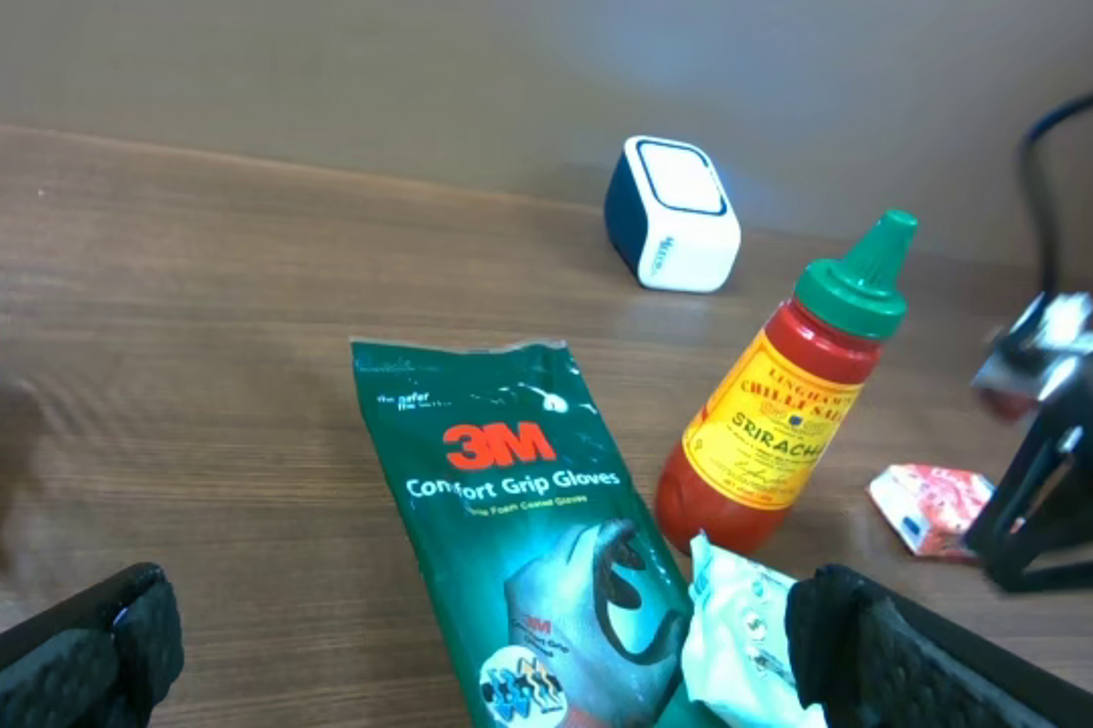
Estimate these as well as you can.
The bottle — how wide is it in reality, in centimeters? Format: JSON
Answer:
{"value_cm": 4.9}
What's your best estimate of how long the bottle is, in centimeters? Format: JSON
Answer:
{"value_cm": 18.3}
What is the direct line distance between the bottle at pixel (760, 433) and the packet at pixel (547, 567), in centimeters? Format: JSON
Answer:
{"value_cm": 11.2}
